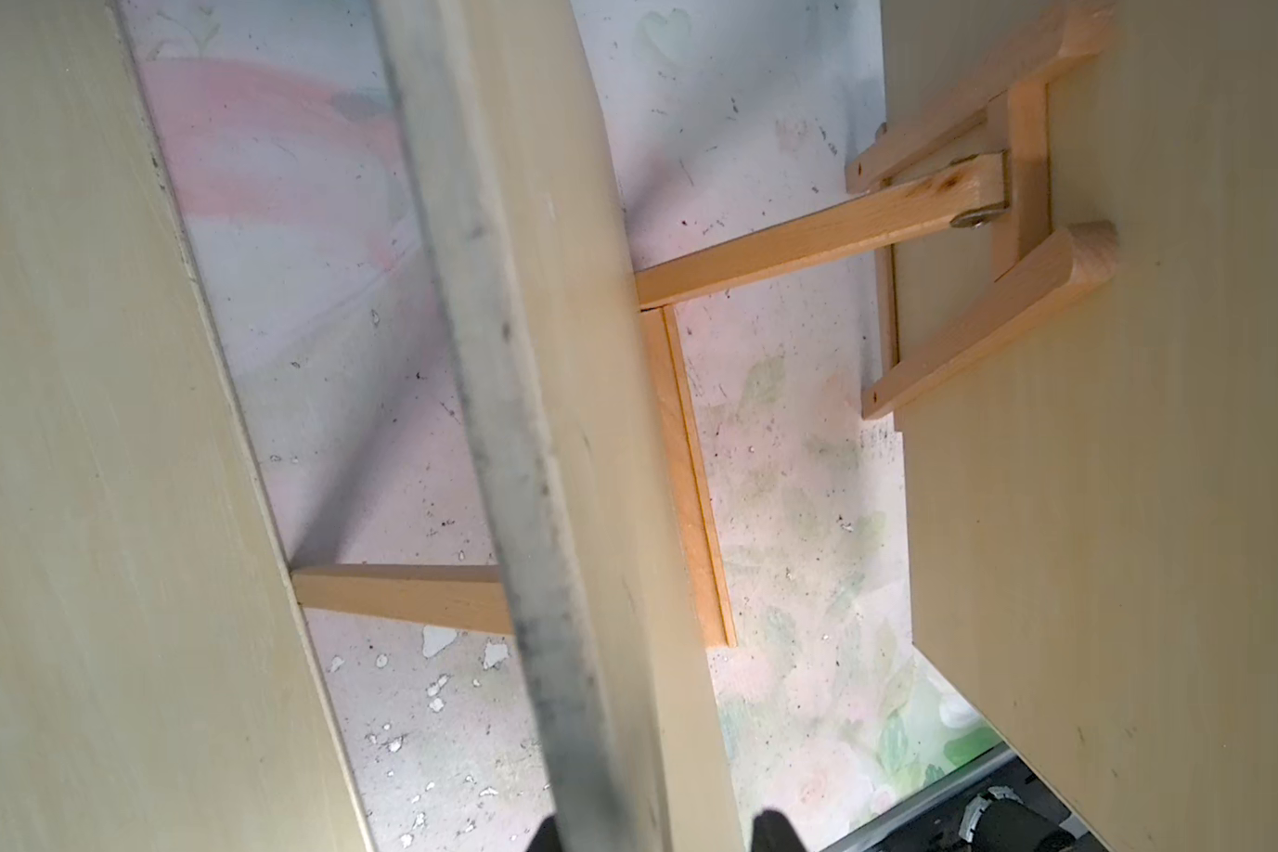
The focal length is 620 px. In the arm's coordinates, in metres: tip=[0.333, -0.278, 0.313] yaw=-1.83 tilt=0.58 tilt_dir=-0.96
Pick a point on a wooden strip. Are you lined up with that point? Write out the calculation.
Wooden strip: pixel (1069, 264)
Spot straight below the gripper: (663, 822)
Offset right in the image: about 0.162 m
Offset up in the image: about 0.107 m
Image right, in the arm's axes = (cos(yaw), sin(yaw)) = (cos(-1.83), sin(-1.83)) = (-0.256, -0.967)
Image up, in the arm's axes = (-sin(yaw), cos(yaw)) = (0.967, -0.256)
Move = offset right * image right + offset up * image up = 0.162 * (-0.256, -0.967) + 0.107 * (0.967, -0.256) = (0.062, -0.184) m
Goal = tip + move = (0.333, -0.278) + (0.062, -0.184) = (0.395, -0.462) m
Distance to move = sqrt(0.062^2 + (-0.184)^2) = 0.194 m
Lined up (within 0.02 m)? 0.194 >= 0.02, so no
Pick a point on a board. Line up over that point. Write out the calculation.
Board: pixel (73, 793)
Spot straight below the gripper: (663, 822)
Offset right in the image: about -0.186 m
Offset up in the image: about -0.102 m (as if seen from straight overhead; perspective puts the point's pixel above the landing spot)
Image right, in the arm's axes = (cos(yaw), sin(yaw)) = (cos(-1.83), sin(-1.83)) = (-0.256, -0.967)
Image up, in the arm's axes = (-sin(yaw), cos(yaw)) = (0.967, -0.256)
Move = offset right * image right + offset up * image up = -0.186 * (-0.256, -0.967) + (-0.102) * (0.967, -0.256) = (-0.051, 0.206) m
Goal = tip + move = (0.333, -0.278) + (-0.051, 0.206) = (0.282, -0.072) m
Distance to move = sqrt((-0.051)^2 + 0.206^2) = 0.212 m
Lined up before the move (within 0.02 m)? 0.212 >= 0.02, so no
